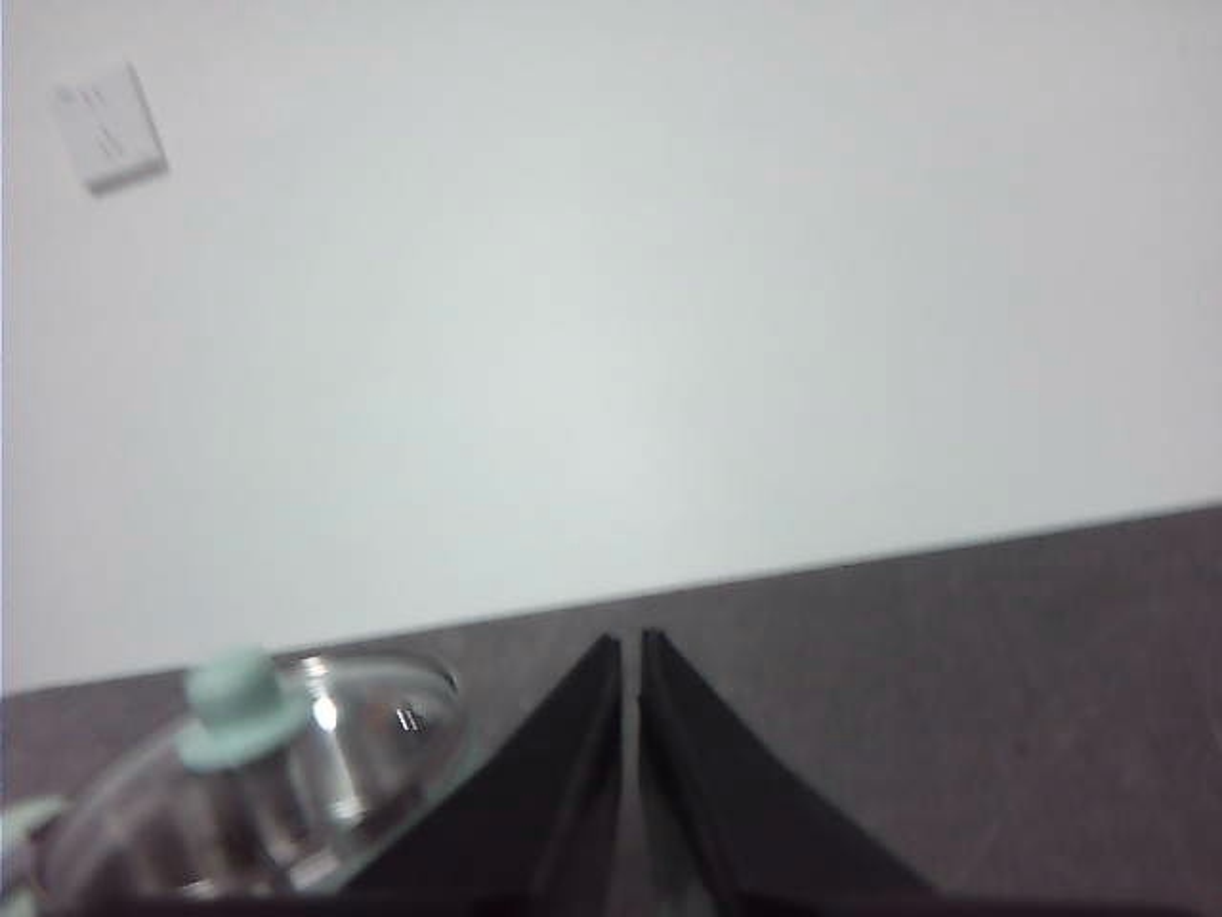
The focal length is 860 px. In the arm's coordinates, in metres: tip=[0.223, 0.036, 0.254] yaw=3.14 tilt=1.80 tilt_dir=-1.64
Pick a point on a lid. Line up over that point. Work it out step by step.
Lid: pixel (258, 772)
Going straight down, the gripper lands: below the picture
Gap right in the picture ≈ -0.171 m
Gap up in the picture ≈ 0.201 m
Picture right, in the arm's axes = (cos(yaw), sin(yaw)) = (cos(3.14), sin(3.14)) = (-1.000, 0.002)
Picture up, in the arm's axes = (-sin(yaw), cos(yaw)) = (-0.002, -1.000)
Move = gap right · picture right + gap up · picture up = -0.171 · (-1.000, 0.002) + 0.201 · (-0.002, -1.000) = (0.171, -0.201) m
Goal = tip + move = (0.223, 0.036) + (0.171, -0.201) = (0.394, -0.165) m
Distance to move = √(0.171² + (-0.201)²) = 0.264 m
Lined up before moving (within 0.02 m)? 0.264 ≥ 0.02, so no
